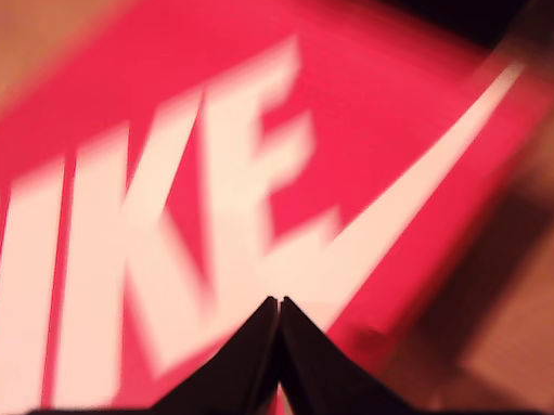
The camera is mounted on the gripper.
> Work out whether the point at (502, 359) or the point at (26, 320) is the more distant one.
Of the point at (502, 359) and the point at (26, 320), the one farther from the camera is the point at (502, 359).
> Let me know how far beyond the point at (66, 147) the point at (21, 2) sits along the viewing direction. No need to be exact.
The depth gap between the point at (66, 147) and the farther point at (21, 2) is 24 centimetres.
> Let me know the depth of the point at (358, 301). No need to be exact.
Along the camera's viewing axis, the point at (358, 301) is 19 centimetres out.
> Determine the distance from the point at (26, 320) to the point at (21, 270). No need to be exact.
Straight-line distance, the point at (26, 320) to the point at (21, 270): 2 centimetres.
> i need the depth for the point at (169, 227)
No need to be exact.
Relative to the camera, the point at (169, 227) sits at a depth of 21 centimetres.
